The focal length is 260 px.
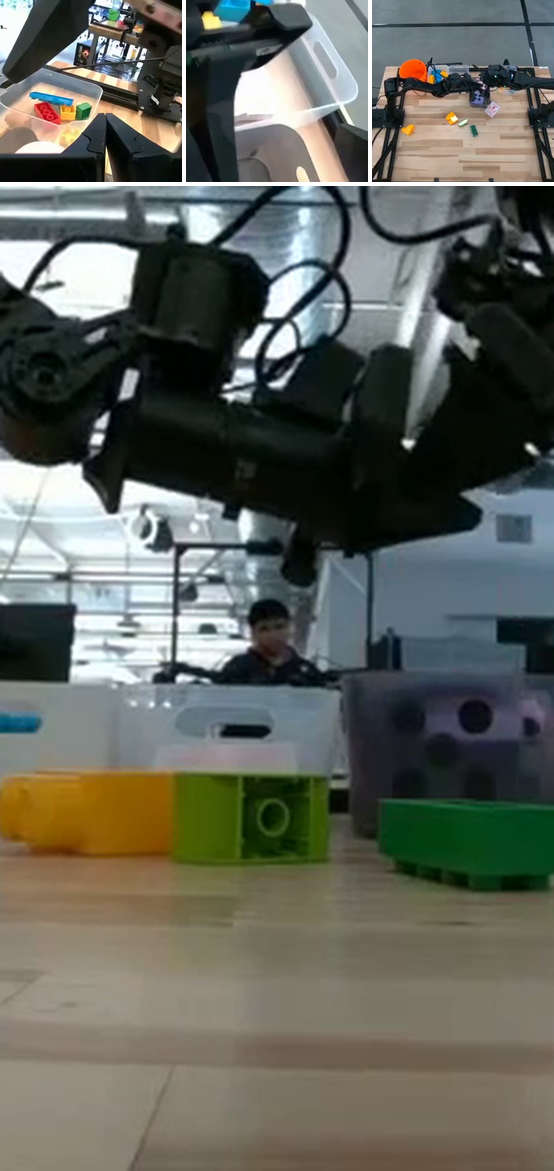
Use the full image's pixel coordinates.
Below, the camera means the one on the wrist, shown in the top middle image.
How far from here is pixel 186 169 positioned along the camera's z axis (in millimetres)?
93

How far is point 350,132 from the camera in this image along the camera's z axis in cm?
10.6

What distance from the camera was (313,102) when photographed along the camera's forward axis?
385 millimetres

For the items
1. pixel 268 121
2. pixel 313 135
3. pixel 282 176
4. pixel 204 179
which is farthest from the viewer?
pixel 313 135

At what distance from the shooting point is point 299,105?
38.0 cm

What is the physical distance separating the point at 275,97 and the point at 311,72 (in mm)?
62

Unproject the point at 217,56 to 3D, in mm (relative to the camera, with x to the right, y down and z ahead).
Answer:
(-24, -14, 101)

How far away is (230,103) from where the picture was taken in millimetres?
112

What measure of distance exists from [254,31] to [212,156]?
6.9 cm

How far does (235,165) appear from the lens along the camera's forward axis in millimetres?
107

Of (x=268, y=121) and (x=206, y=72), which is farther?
(x=268, y=121)

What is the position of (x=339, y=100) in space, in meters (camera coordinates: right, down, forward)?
(0.073, 0.012, 0.343)

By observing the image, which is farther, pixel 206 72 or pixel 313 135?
pixel 313 135

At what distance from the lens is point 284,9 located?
0.141m

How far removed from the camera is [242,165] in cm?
30.2

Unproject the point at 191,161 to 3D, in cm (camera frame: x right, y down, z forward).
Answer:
(-3.3, 2.7, 9.5)

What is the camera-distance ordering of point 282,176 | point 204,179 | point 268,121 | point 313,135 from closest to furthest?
point 204,179
point 268,121
point 282,176
point 313,135

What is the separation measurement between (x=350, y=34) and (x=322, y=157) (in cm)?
170.0

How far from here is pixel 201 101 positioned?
10.5 cm

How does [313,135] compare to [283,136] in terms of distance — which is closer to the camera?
[283,136]

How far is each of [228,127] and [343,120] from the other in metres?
0.285

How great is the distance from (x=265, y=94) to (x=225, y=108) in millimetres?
245

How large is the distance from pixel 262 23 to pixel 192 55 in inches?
1.74
